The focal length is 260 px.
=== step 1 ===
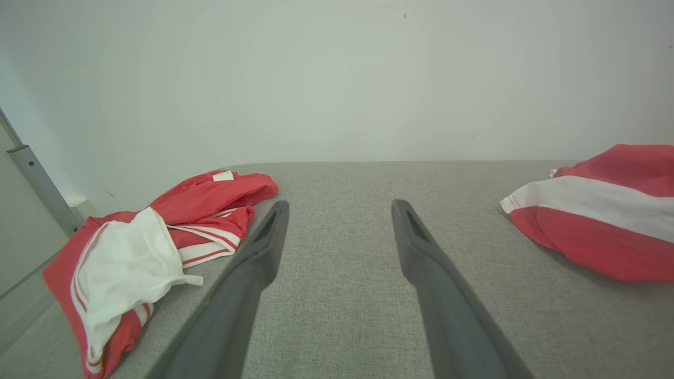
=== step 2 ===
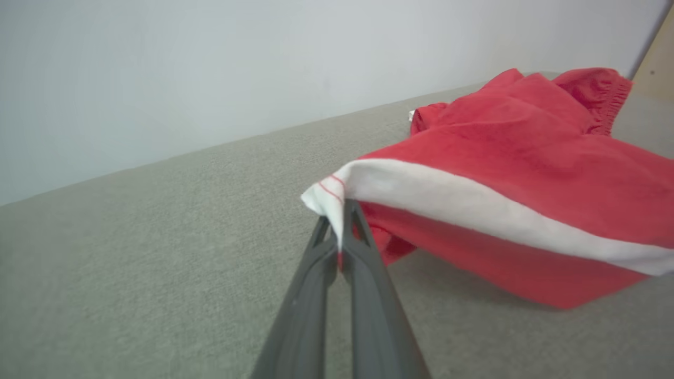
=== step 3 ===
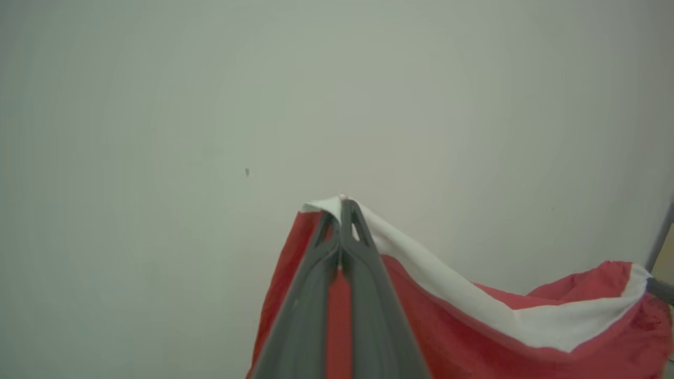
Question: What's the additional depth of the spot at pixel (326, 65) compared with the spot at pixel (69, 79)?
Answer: 8.2 cm

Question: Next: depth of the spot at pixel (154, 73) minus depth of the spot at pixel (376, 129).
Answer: -10.1 cm

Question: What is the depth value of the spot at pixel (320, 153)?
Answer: 30.3 cm

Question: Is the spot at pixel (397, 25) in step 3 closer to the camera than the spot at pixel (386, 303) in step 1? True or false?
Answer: false

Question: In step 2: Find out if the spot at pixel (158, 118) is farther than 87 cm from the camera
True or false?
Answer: false

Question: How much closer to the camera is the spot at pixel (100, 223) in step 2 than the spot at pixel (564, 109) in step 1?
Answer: 35.3 cm

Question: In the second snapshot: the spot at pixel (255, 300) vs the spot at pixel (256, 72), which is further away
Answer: the spot at pixel (256, 72)

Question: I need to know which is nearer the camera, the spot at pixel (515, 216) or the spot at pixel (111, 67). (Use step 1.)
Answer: the spot at pixel (515, 216)

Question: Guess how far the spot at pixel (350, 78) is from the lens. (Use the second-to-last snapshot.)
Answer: 51.5 cm

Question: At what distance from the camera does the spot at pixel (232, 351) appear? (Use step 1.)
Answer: 6.1 cm

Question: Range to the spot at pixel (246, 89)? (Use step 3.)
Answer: 25.7 cm

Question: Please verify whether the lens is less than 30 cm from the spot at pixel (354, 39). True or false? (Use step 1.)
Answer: false

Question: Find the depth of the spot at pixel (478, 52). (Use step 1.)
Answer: 52.6 cm

